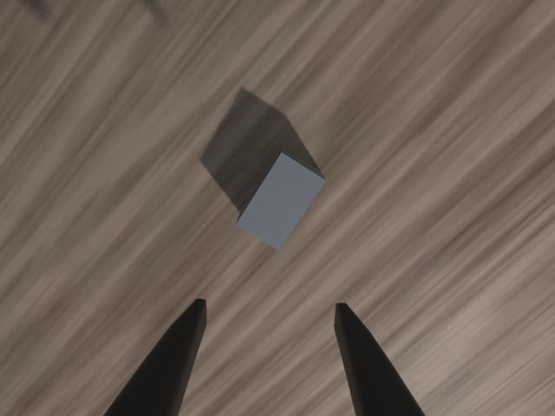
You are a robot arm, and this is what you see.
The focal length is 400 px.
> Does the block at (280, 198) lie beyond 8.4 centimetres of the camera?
Yes
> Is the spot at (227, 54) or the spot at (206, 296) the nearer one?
I'd say the spot at (227, 54).
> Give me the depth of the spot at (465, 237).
Estimated at 20.6 centimetres.
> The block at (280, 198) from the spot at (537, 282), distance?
Roughly 14.9 centimetres.
